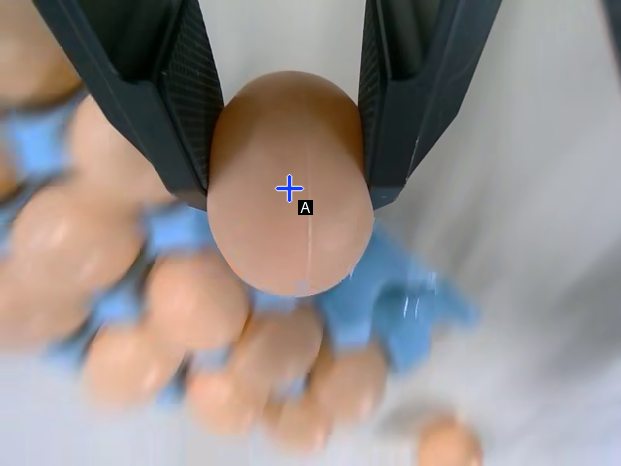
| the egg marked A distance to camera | 3 inches |
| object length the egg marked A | 2 inches |
